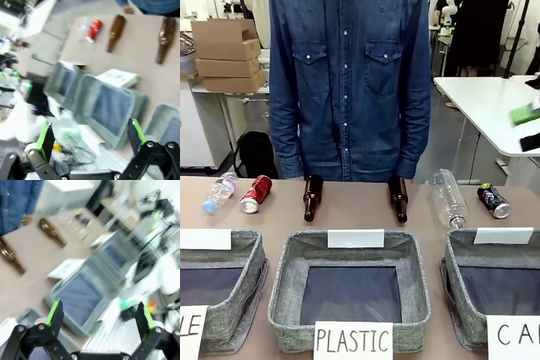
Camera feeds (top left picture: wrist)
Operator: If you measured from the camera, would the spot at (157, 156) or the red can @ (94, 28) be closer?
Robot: spot at (157, 156)
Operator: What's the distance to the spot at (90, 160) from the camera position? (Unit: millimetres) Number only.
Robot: 766
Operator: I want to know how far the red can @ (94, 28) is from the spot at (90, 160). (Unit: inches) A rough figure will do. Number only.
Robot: 30
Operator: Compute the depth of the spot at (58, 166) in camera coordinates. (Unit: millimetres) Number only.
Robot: 937
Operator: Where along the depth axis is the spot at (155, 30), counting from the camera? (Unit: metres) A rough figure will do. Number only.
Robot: 0.49
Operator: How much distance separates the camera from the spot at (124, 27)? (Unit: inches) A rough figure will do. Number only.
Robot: 24
